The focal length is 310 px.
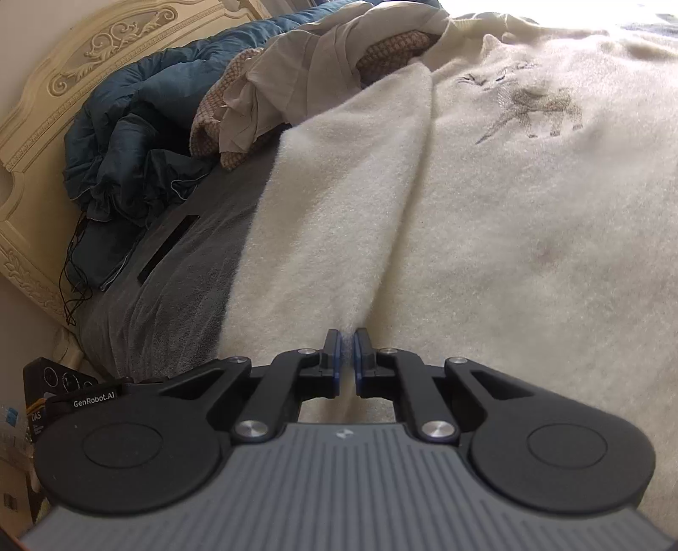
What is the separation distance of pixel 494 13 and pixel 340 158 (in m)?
0.410

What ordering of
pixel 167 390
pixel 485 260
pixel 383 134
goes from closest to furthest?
pixel 167 390 → pixel 485 260 → pixel 383 134

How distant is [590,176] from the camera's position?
0.149 metres

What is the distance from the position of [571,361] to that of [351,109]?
336mm

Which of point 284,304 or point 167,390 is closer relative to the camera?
point 167,390

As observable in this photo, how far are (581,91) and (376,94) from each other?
239 millimetres

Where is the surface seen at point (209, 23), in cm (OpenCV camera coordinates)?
(-69.4, -123.4, 118.3)

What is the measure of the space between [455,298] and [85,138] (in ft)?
3.639

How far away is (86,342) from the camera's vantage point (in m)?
0.530

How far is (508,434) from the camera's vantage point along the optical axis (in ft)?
0.176

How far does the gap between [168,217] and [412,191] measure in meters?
0.617

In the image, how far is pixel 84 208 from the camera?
2.328ft

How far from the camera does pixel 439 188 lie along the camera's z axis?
0.220 metres

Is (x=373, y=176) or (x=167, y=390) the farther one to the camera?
(x=373, y=176)

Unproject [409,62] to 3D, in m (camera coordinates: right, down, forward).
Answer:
(0.103, -0.307, 0.411)

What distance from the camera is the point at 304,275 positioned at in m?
0.190

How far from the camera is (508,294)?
0.144 metres

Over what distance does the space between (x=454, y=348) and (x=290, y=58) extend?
53.9 centimetres

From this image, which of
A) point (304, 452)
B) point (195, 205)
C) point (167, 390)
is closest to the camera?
point (304, 452)

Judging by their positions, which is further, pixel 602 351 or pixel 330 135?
pixel 330 135

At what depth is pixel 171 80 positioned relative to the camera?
664mm

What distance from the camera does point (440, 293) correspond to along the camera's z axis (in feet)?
0.547

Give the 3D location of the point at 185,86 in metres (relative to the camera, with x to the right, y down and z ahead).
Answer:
(-0.416, -0.459, 0.665)
